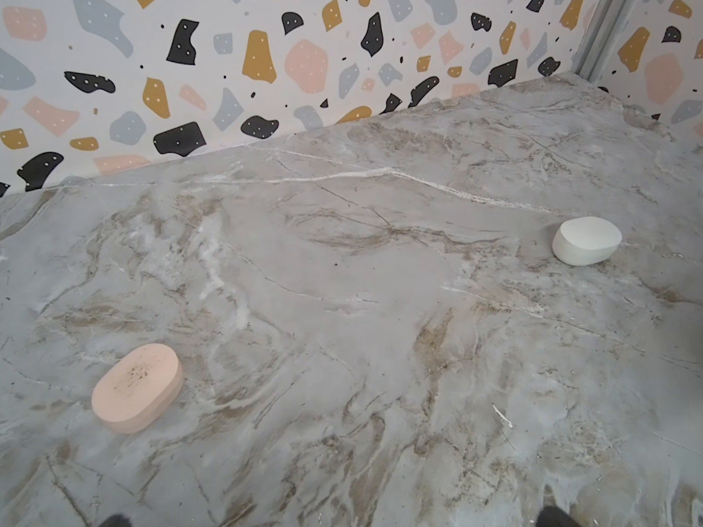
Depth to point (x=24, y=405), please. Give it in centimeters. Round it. 26 cm
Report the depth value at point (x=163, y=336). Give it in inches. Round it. 12 in
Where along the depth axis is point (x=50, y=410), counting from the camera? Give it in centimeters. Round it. 26 cm
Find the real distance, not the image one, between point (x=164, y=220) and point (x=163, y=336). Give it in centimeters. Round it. 14 cm
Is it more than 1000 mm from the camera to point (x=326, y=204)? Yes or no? no
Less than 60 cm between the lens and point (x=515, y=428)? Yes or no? yes
